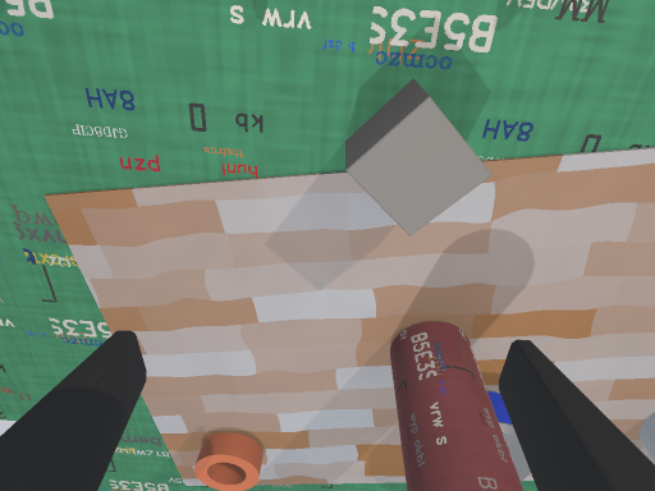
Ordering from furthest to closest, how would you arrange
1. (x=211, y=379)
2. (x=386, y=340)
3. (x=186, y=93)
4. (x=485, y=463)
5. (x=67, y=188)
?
(x=211, y=379), (x=386, y=340), (x=67, y=188), (x=186, y=93), (x=485, y=463)

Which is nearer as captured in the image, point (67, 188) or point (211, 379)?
point (67, 188)

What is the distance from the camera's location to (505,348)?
27.7 centimetres

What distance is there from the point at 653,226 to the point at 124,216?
0.978ft

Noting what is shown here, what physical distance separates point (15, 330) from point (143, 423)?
12.2 cm

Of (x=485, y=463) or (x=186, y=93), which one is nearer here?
(x=485, y=463)

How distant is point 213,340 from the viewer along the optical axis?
0.929ft

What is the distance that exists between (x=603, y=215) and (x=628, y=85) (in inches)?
2.67

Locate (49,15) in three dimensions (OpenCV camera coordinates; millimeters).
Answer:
(-127, -105, 186)

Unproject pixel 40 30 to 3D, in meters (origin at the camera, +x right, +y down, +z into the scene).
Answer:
(-0.133, -0.100, 0.189)

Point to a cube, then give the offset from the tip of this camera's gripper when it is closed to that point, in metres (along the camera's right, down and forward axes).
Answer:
[412, 159], offset (0.036, -0.064, 0.064)

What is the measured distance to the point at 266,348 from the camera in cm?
28.5

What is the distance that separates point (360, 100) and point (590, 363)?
0.785ft

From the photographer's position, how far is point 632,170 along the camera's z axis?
21.0 centimetres

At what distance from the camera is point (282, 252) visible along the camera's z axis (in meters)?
0.244

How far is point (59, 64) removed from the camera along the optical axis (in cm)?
19.6

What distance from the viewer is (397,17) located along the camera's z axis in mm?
181

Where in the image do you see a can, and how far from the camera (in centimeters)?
[447, 414], 20.2 centimeters

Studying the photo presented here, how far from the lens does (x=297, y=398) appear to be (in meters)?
0.311
